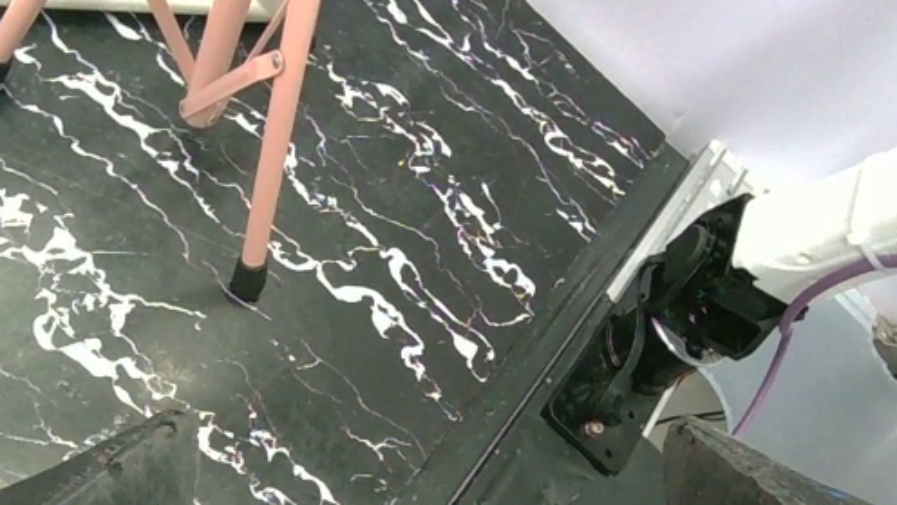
Question: Can you tell me the distance from the gripper's fingers to the tripod legs at (275, 95) in centimetres?
Answer: 27.9

